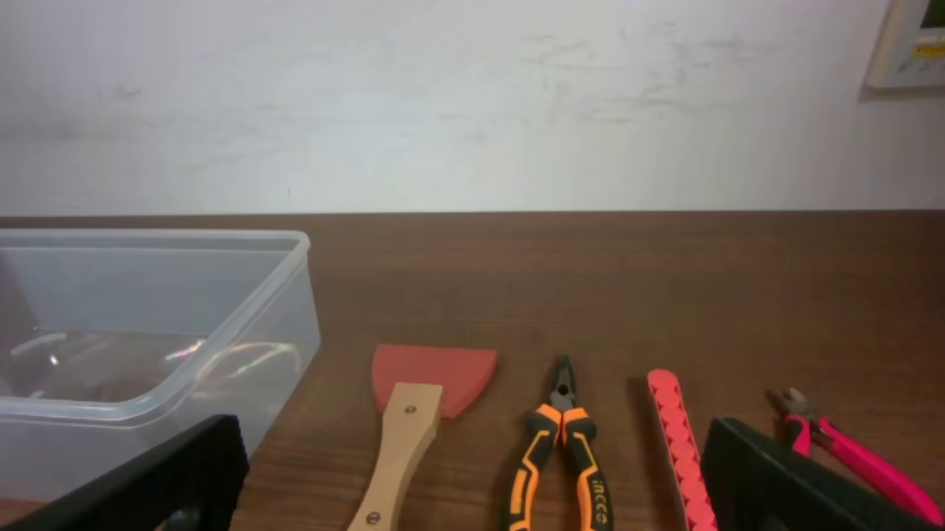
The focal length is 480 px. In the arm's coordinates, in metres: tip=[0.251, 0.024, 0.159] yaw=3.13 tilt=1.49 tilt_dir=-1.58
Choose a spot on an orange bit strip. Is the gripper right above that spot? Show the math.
Orange bit strip: pixel (678, 449)
Where the gripper would land: below the image
Gap right in the image ≈ 0.108 m
Gap up in the image ≈ 0.117 m
Image right, in the arm's axes = (cos(yaw), sin(yaw)) = (cos(3.13), sin(3.13)) = (-1.000, 0.012)
Image up, in the arm's axes = (-sin(yaw), cos(yaw)) = (-0.012, -1.000)
Move = gap right * image right + gap up * image up = 0.108 * (-1.000, 0.012) + 0.117 * (-0.012, -1.000) = (-0.109, -0.116) m
New position = tip + move = (0.251, 0.024) + (-0.109, -0.116) = (0.142, -0.092) m
Distance to move = sqrt((-0.109)^2 + (-0.116)^2) = 0.159 m
Lined up (within 0.02 m)? 0.159 >= 0.02, so no
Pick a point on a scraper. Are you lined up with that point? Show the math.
Scraper: pixel (417, 413)
Where the gripper would land: below the image
Gap right in the image ≈ -0.044 m
Gap up in the image ≈ 0.159 m
Image right, in the arm's axes = (cos(yaw), sin(yaw)) = (cos(3.13), sin(3.13)) = (-1.000, 0.012)
Image up, in the arm's axes = (-sin(yaw), cos(yaw)) = (-0.012, -1.000)
Move = gap right * image right + gap up * image up = -0.044 * (-1.000, 0.012) + 0.159 * (-0.012, -1.000) = (0.042, -0.160) m
New position = tip + move = (0.251, 0.024) + (0.042, -0.160) = (0.293, -0.136) m
Distance to move = sqrt(0.042^2 + (-0.160)^2) = 0.165 m
Lined up (within 0.02 m)? 0.165 >= 0.02, so no
